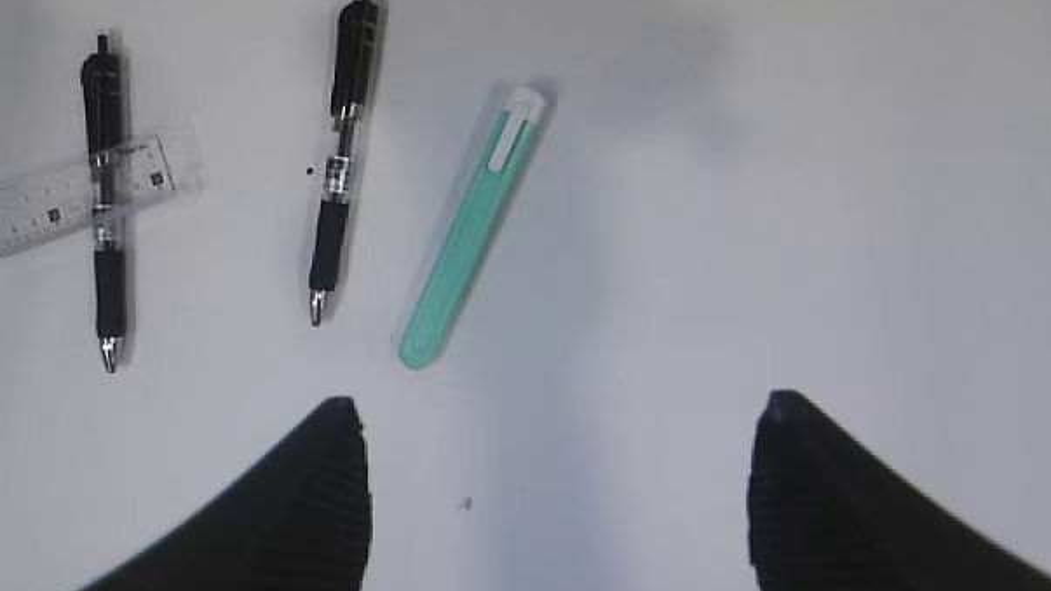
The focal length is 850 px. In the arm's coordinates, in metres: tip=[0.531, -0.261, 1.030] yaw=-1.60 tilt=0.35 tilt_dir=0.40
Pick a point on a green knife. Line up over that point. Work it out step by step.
Green knife: pixel (473, 229)
Spot straight below the gripper: (626, 239)
Offset right in the picture: about -0.063 m
Offset up in the picture: about 0.004 m
Picture right, in the arm's axes = (cos(yaw), sin(yaw)) = (cos(-1.60), sin(-1.60)) = (-0.029, -1.000)
Picture up, in the arm's axes = (-sin(yaw), cos(yaw)) = (1.000, -0.029)
Move = offset right * picture right + offset up * picture up = -0.063 * (-0.029, -1.000) + 0.004 * (1.000, -0.029) = (0.006, 0.063) m
Target = tip + move = (0.531, -0.261) + (0.006, 0.063) = (0.537, -0.198) m
Length of the move = sqrt(0.006^2 + 0.063^2) = 0.063 m
Lined up before the move (within 0.02 m)? 0.063 >= 0.02, so no
